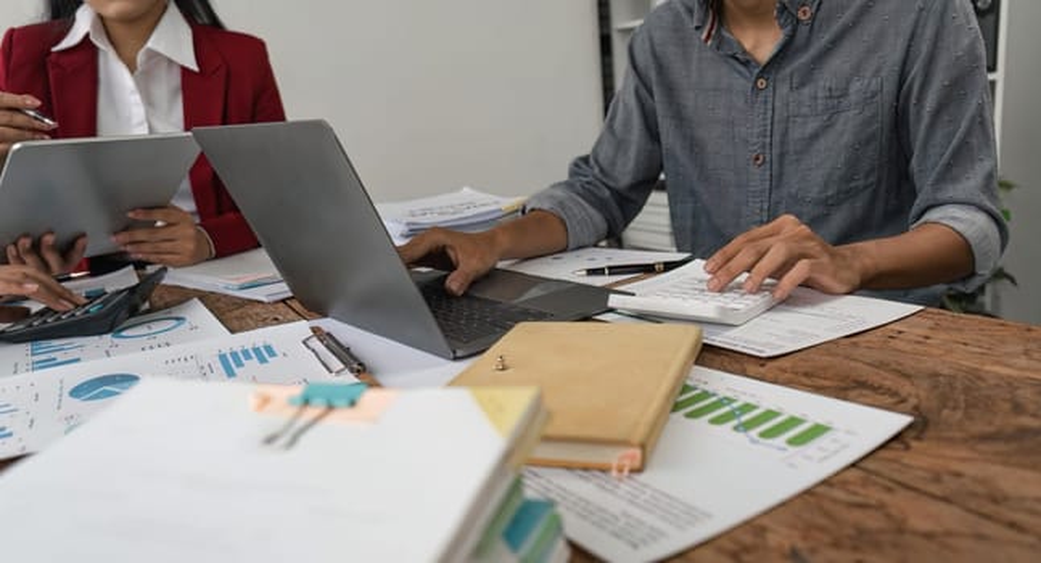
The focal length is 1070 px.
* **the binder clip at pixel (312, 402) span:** 56 mm
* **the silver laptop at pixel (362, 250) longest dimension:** 348 mm
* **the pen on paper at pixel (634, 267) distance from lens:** 1045 mm
